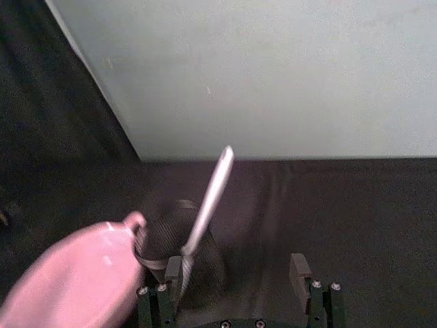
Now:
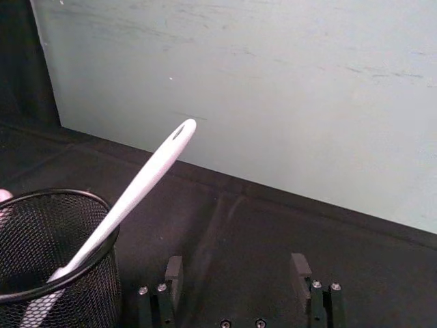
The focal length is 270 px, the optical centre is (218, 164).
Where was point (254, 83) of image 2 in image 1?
[279, 68]
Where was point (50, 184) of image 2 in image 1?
[156, 203]
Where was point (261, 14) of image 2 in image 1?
[266, 10]
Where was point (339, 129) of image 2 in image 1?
[371, 81]
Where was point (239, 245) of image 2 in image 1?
[297, 210]
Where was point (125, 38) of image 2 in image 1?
[164, 71]
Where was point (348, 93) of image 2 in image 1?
[369, 46]
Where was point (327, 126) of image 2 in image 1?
[358, 82]
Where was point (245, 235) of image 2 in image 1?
[300, 202]
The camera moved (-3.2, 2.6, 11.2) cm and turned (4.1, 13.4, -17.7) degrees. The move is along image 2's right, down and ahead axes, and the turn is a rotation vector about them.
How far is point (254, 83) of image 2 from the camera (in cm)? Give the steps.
In image 1: (279, 68)
Lens distortion: small
With the camera's turn undone = (279, 68) rotated by (-4.1, -13.4, 17.7) degrees = (237, 104)
Disparity in y = 104 − 83 = 21 px
Pixels from centre = 104 − 164 = -60 px
Depth = (focal length × move down − pixels from centre × move ahead) ÷ disparity = (270 × 2.6 − (-60) × 11.2) ÷ 21 = (702 − (-672)) ÷ 21 = 1374 ÷ 21 = 65.4 cm
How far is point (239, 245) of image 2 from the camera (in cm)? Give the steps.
In image 1: (297, 210)
Lens distortion: small
With the camera's turn undone = (297, 210) rotated by (-4.1, -13.4, 17.7) degrees = (213, 240)
Disparity in x = 213 − 239 = -26 px
Pixels from centre = 213 − 218 = -5 px
Depth = (focal length × move right − pixels from centre × move ahead) ÷ disparity = (270 × (-3.2) − (-5) × 11.2) ÷ (-26) = (-864 − (-56)) ÷ (-26) = -808 ÷ (-26) = 31.1 cm
